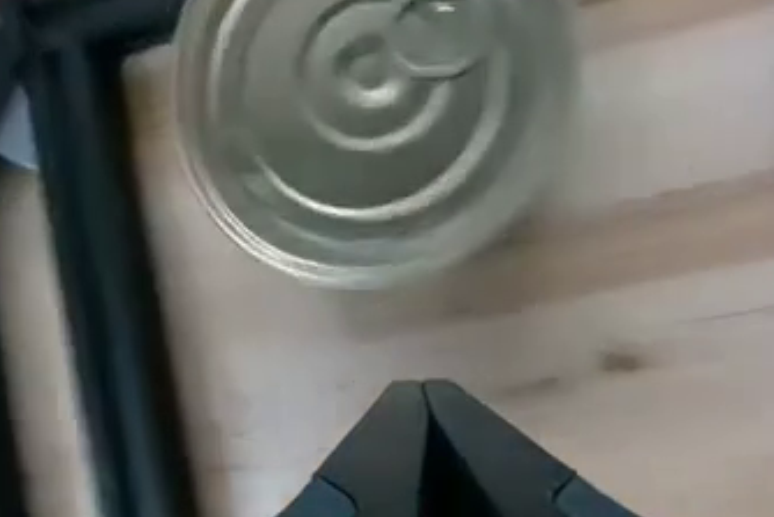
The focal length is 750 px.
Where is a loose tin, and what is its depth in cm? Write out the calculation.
Location: (374, 73)
Edge pixels: (178, 92), (573, 64)
Size in the image = sqrt((573 - 178)^2 + (92 - 64)^2) = 396 px
Physical size ≈ 8.6 cm
Depth = focal length * physical size / size in the image = 750 * 8.6 / 396 = 16.3 cm
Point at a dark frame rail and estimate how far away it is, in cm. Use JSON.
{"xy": [86, 304], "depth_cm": 20.7}
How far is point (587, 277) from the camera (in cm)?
18.6
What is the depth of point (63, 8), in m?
0.207
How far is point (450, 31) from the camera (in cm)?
15.8
